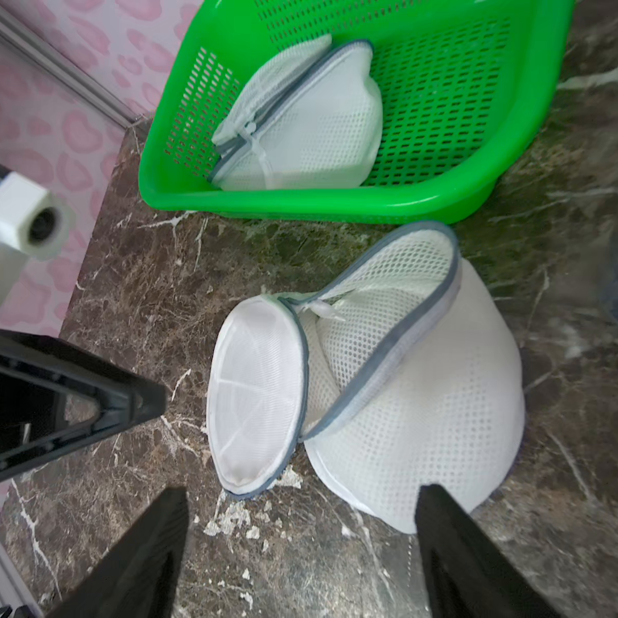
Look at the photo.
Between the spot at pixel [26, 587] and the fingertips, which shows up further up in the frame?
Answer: The fingertips
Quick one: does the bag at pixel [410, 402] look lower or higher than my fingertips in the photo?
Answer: Higher
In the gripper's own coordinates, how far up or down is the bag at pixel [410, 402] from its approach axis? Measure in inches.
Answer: 1.4 in down
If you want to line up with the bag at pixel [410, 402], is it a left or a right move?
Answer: Right
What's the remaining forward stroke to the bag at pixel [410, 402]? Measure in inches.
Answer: About 3.2 in
